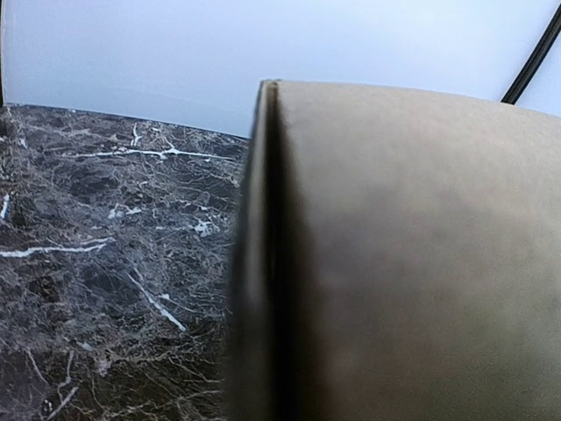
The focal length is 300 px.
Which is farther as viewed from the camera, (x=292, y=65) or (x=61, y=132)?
(x=292, y=65)

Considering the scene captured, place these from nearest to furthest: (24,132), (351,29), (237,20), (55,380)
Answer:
(55,380) → (24,132) → (237,20) → (351,29)

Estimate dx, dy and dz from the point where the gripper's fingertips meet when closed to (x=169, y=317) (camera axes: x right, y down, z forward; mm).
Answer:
(-106, 52, 184)

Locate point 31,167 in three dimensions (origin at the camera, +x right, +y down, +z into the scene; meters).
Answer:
(-0.335, -0.061, 0.322)

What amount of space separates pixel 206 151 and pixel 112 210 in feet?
0.682

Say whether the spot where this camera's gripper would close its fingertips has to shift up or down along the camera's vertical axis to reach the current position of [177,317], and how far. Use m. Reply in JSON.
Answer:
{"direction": "down", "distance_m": 0.053}

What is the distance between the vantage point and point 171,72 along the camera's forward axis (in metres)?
0.476

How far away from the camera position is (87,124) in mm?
428

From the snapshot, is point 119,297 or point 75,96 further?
point 75,96

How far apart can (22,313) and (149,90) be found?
426 millimetres

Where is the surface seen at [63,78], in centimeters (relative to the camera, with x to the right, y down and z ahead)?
(-38.2, -24.3, 41.9)

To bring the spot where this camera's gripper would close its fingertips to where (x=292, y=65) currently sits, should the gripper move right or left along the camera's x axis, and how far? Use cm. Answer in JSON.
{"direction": "right", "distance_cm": 3.4}

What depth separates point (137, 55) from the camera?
43.7 cm

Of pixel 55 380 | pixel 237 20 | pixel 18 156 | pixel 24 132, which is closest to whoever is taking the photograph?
pixel 55 380

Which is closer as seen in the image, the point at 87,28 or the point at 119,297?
the point at 119,297

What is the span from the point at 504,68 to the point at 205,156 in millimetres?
808

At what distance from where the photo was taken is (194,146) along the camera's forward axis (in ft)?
1.618

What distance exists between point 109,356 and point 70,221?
16.9 centimetres

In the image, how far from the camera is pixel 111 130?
441 millimetres

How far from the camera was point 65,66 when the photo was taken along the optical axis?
406mm

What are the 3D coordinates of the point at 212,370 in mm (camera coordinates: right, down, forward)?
(-57, 151, 256)

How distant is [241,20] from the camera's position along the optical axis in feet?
1.443

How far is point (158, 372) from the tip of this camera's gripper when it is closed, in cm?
19.9

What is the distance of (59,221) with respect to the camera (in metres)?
0.292

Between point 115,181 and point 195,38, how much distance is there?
0.277m

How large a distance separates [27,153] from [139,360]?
1.120 ft

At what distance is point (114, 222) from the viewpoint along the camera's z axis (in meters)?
0.327
